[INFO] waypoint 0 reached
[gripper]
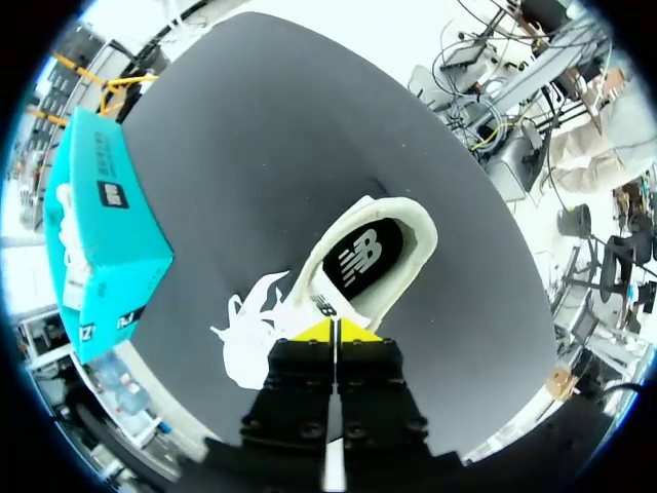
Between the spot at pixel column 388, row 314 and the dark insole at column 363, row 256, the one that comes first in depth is the dark insole at column 363, row 256.
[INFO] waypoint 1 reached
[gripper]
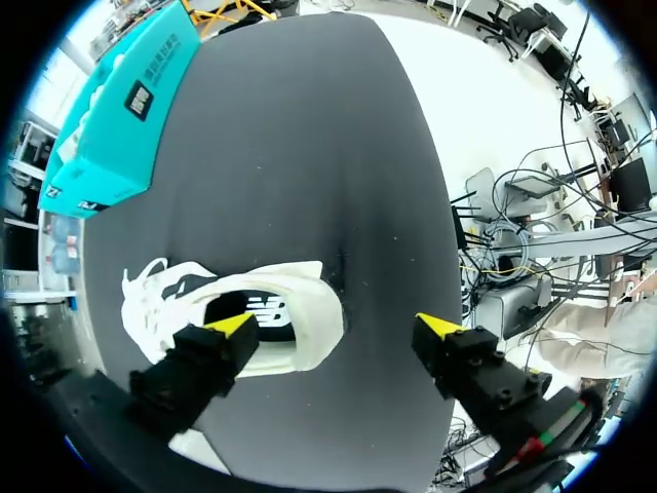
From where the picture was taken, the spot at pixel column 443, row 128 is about 1.052 metres away.
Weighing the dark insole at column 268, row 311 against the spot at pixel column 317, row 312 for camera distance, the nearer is the spot at pixel column 317, row 312.
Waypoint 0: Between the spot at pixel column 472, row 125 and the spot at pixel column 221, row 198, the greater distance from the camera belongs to the spot at pixel column 472, row 125.
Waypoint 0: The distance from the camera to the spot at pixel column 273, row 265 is 0.254 metres.
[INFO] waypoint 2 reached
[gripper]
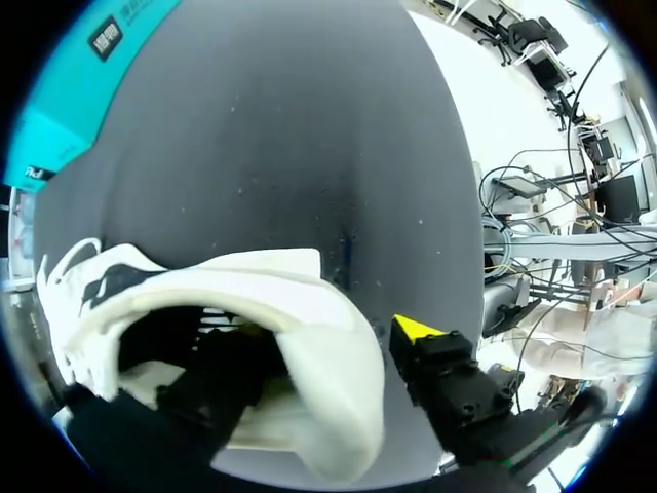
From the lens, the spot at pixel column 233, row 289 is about 0.068 metres away.
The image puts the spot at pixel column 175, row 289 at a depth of 0.061 metres.
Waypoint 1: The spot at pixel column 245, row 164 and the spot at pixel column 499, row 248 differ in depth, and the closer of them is the spot at pixel column 245, row 164.
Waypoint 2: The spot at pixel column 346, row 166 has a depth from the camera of 0.152 metres.
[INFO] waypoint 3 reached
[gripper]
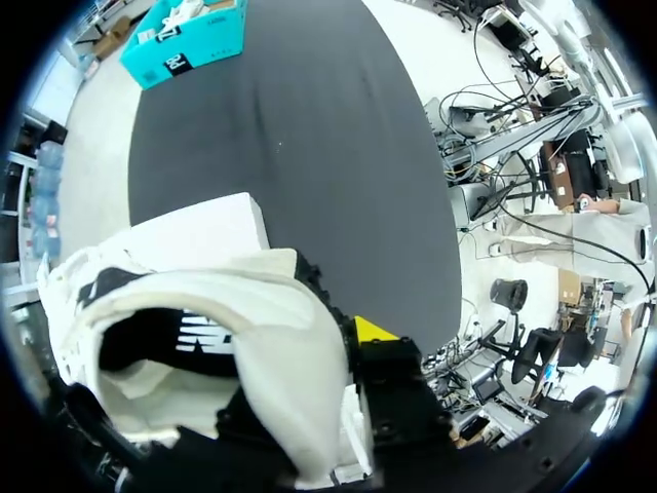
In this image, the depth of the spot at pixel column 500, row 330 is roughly 1.468 metres.
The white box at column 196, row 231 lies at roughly 0.213 metres from the camera.
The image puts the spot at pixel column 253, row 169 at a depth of 0.358 metres.
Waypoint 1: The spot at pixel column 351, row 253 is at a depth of 0.228 metres.
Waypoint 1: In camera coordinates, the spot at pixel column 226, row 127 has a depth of 0.240 metres.
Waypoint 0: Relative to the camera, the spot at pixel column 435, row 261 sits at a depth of 0.249 metres.
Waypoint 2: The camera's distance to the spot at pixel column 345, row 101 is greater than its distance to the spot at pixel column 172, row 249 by 0.025 metres.
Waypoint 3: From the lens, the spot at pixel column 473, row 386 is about 1.039 metres away.
